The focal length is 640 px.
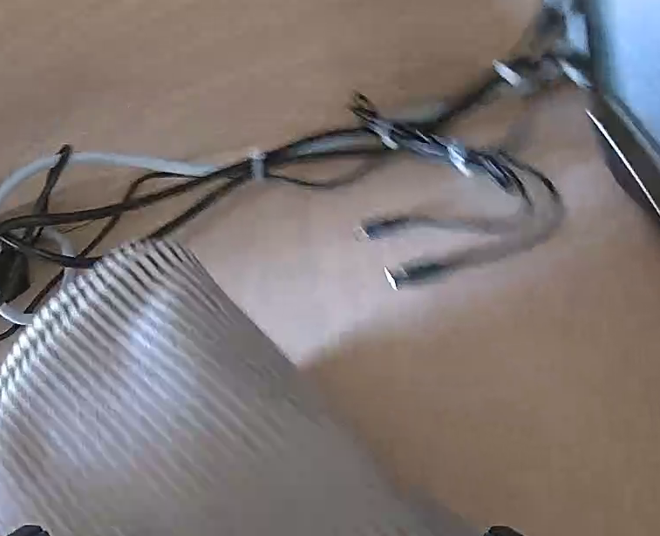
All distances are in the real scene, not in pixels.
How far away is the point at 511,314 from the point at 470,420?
0.165ft

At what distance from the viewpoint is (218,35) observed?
377 mm

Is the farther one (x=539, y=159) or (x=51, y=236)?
(x=51, y=236)

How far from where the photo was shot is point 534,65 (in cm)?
35.7

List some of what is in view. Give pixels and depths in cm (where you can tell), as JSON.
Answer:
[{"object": "desk", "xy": [168, 5], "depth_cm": 36.0}, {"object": "striped garment", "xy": [185, 477]}]

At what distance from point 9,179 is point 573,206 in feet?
1.15

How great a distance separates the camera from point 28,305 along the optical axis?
38.0 cm

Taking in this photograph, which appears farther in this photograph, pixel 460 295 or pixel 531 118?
pixel 531 118

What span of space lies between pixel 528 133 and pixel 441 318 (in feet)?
0.43

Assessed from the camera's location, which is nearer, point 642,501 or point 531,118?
point 642,501

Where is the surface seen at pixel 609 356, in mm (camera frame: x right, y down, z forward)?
(102, 29, 216)

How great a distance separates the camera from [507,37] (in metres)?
0.39

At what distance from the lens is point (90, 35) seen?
362mm

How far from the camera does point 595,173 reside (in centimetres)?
28.9

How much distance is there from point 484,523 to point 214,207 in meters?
0.26

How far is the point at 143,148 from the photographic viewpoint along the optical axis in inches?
16.10

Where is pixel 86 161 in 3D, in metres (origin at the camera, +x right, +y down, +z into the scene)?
(-0.162, -0.076, 0.407)

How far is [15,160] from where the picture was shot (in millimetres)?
400
